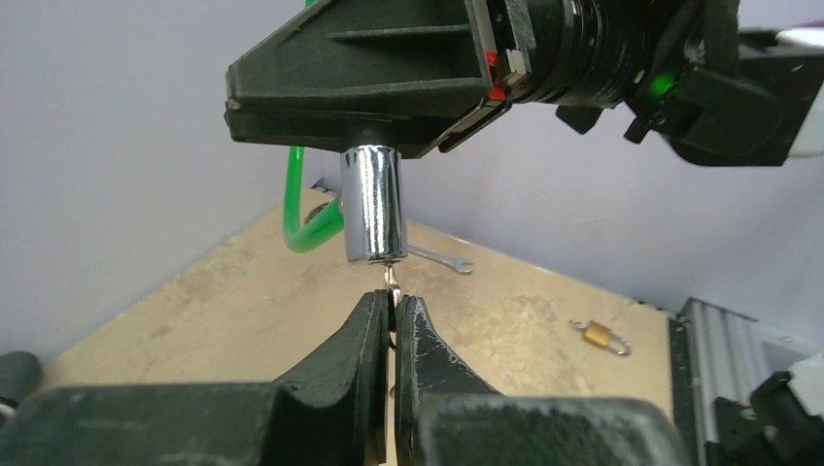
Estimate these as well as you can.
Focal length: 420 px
The sideways correction needed to align the end effector with the cylinder located at x=370, y=160 is 0.3in to the left.
Along the tool axis, the cylinder located at x=370, y=160 sits beyond the tool tip by 1.3in.
